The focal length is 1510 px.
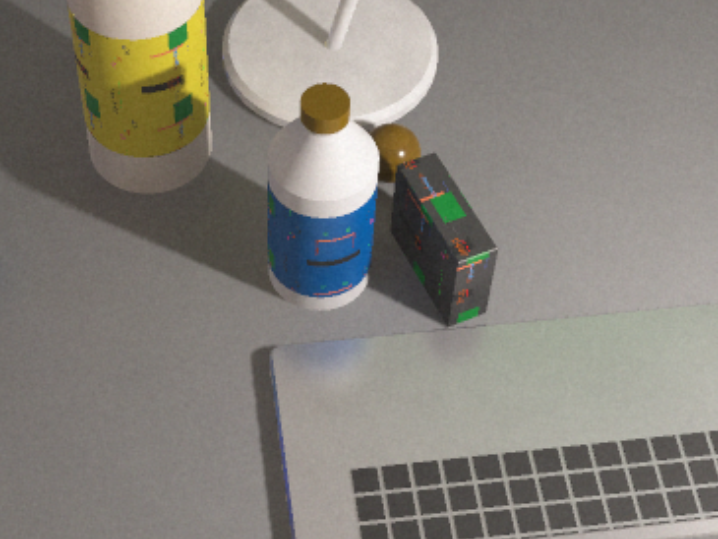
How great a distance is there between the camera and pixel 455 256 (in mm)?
958

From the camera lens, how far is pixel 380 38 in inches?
45.05

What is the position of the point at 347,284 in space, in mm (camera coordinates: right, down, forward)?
(-8, 10, 1003)

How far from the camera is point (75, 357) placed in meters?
0.989

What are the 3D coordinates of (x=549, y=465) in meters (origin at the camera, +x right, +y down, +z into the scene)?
(0.118, 0.121, 0.943)

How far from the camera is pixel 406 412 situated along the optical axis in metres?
0.962

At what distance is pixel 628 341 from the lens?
3.282 ft

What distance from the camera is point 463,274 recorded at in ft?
3.178

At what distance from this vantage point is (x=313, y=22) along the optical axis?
3.777ft

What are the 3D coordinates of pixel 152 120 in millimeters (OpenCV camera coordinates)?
(-138, -99, 1009)

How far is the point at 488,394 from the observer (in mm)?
972

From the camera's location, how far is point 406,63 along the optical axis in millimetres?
1130
